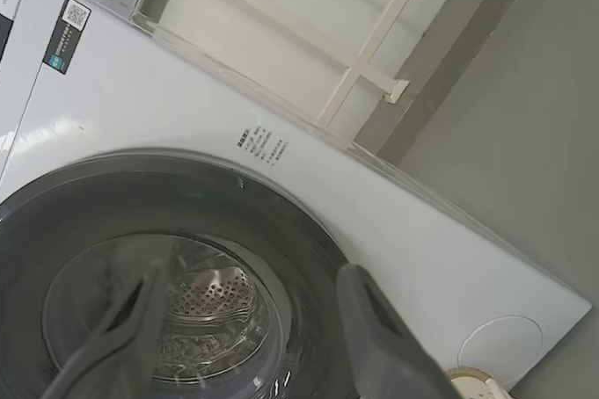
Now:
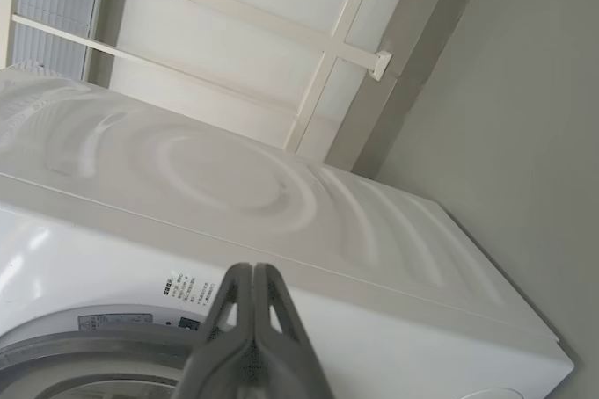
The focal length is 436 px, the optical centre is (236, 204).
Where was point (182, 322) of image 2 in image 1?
[246, 178]
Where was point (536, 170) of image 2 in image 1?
[547, 162]
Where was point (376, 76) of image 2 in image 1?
[392, 99]
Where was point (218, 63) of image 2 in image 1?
[248, 63]
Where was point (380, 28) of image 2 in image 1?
[399, 62]
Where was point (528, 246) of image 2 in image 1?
[538, 223]
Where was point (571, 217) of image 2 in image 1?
[582, 193]
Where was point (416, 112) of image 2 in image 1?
[425, 134]
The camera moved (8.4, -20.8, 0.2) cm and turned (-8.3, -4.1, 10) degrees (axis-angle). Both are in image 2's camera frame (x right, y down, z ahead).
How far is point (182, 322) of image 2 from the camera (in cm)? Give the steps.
In image 1: (246, 178)
Lens distortion: small
Without the rotation = (246, 178) rotated by (8.3, 4.1, -10) degrees = (267, 110)
Shift in y = 110 - 322 = -212 px
Pixels from centre = 110 - 204 = -94 px
Depth = (focal length · move down - pixels from centre · move ahead) / shift = (436 · (-20.8) - (-94) · 0.2) / (-212) = (-9068.8 - (-18.8)) / (-212) = -9050 / (-212) = 42.7 cm
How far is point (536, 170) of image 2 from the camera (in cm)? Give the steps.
In image 1: (547, 162)
Lens distortion: small
Without the rotation = (547, 162) rotated by (8.3, 4.1, -10) degrees = (590, 31)
Shift in y = 31 - 170 = -139 px
Pixels from centre = 31 - 204 = -173 px
Depth = (focal length · move down - pixels from centre · move ahead) / shift = (436 · (-20.8) - (-173) · 0.2) / (-139) = (-9068.8 - (-34.6)) / (-139) = -9034.2 / (-139) = 65.0 cm
